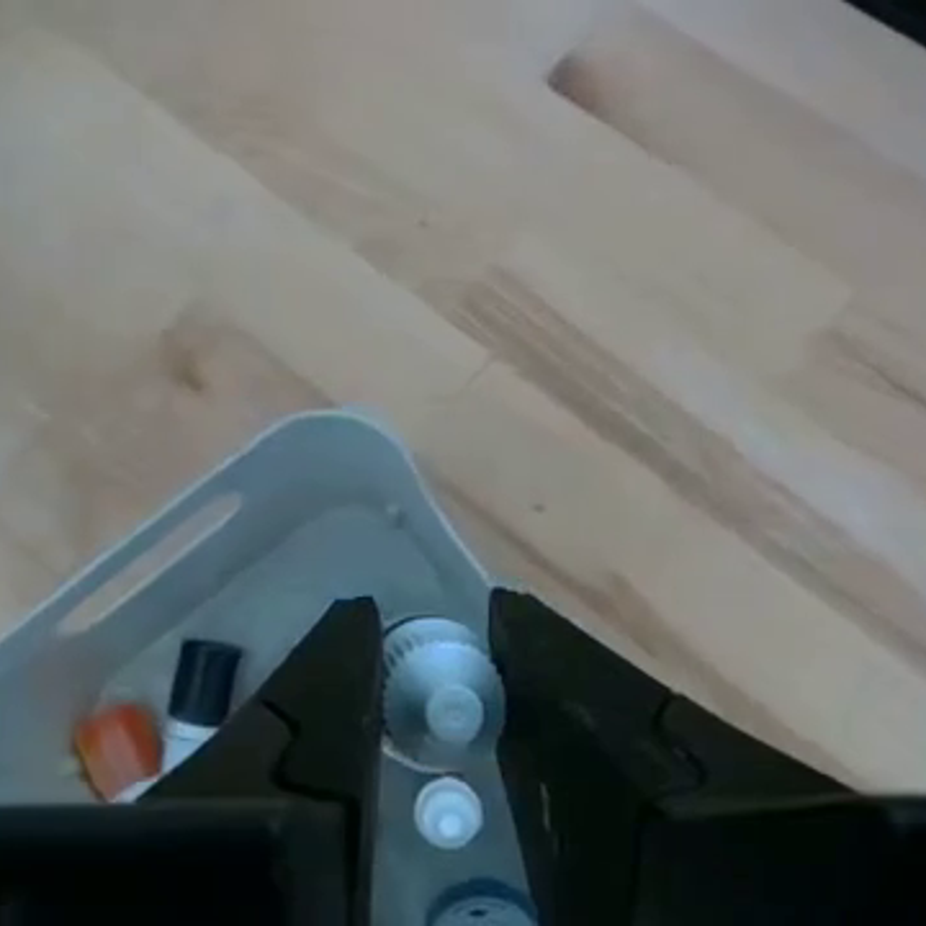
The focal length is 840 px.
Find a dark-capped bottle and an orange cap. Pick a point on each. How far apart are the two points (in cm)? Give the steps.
Dark-capped bottle: pixel (199, 682), depth ~ 24.7 cm
Orange cap: pixel (111, 747), depth ~ 24.5 cm
Difference in the image plane ~ 3.2 cm
Depth difference = 24.7 - 24.5 = 0.2 cm
Distance = sqrt(difference in the image plane**2 + depth difference**2) = sqrt(3.2**2 + 0.2**2) = 3.2 cm
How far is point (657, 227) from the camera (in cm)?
28.6
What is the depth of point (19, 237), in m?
0.310
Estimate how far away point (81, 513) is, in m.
0.285
